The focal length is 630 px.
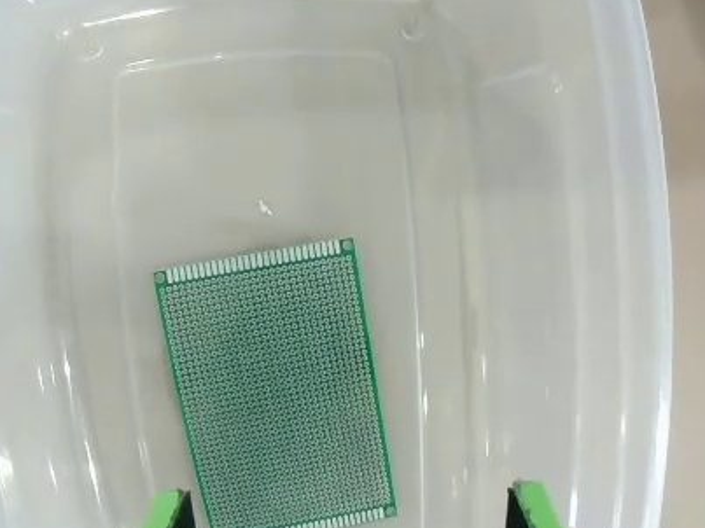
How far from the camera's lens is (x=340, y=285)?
24.5 centimetres

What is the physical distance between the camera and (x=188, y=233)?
0.782 feet

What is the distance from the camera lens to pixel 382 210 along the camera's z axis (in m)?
0.250

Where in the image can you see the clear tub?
(634,233)

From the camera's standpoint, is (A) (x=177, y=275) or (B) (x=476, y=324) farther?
(B) (x=476, y=324)

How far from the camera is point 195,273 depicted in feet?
0.777

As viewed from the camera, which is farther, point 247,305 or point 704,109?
point 704,109

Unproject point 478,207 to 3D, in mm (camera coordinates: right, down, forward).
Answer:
(51, -24, 254)

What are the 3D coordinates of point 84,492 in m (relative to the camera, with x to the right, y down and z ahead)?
(-0.113, 0.094, 0.236)

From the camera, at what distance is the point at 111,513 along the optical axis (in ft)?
0.781

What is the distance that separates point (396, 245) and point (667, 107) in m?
0.151

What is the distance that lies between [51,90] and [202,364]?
0.124 metres

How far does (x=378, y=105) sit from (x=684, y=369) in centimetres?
19.4

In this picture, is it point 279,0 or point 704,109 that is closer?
point 279,0

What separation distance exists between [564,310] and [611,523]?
0.241 ft

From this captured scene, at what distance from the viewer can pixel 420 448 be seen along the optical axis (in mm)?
257

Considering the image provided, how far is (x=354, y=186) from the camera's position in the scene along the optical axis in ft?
0.812

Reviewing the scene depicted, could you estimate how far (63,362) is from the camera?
0.763 ft
